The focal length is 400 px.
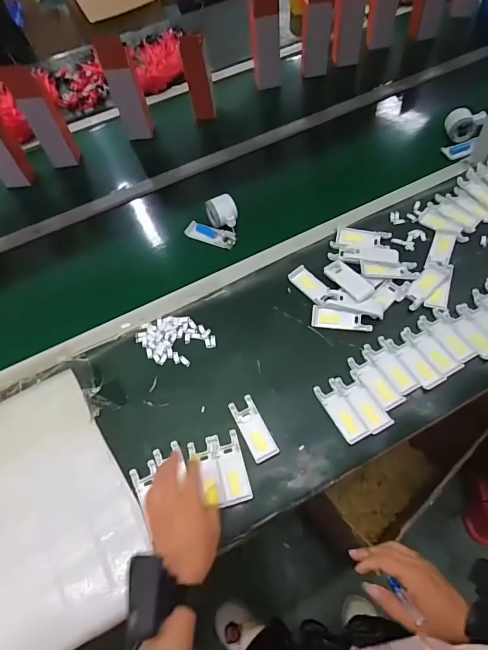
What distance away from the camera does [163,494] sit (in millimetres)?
494

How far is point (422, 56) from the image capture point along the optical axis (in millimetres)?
1190

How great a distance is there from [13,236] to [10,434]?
0.494 metres

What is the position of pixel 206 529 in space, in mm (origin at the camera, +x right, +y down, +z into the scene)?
(-44, 240, 464)

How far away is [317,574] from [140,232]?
3.889ft

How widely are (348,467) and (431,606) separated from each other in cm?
19.4

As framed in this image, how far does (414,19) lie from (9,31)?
71.11 inches

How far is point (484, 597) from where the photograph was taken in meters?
0.431

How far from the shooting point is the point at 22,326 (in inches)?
47.54

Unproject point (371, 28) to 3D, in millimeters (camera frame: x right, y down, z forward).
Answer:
(366, -847, 1135)

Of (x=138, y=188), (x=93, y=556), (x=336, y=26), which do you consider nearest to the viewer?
(x=93, y=556)

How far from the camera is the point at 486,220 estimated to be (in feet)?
2.541

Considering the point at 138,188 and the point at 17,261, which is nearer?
the point at 138,188

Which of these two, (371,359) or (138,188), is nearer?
(371,359)

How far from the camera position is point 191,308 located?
2.487ft

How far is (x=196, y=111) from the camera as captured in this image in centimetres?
104.8

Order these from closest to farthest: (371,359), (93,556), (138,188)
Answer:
(93,556), (371,359), (138,188)

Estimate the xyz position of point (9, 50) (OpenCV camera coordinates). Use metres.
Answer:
(-1.110, -1.299, 1.936)

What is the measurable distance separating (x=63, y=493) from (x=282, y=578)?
831 mm

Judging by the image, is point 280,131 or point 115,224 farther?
point 115,224

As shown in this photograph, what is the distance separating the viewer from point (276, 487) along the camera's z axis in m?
0.580

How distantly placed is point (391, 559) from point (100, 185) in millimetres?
1074

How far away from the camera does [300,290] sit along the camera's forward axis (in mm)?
757
